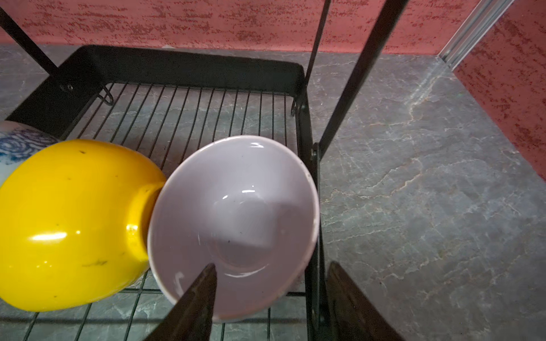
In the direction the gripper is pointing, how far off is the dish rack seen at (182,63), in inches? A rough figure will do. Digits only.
9
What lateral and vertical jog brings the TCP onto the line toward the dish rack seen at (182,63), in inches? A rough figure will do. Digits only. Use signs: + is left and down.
4, -3
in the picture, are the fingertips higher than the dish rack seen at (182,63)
no
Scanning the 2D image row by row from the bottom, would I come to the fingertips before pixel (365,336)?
no
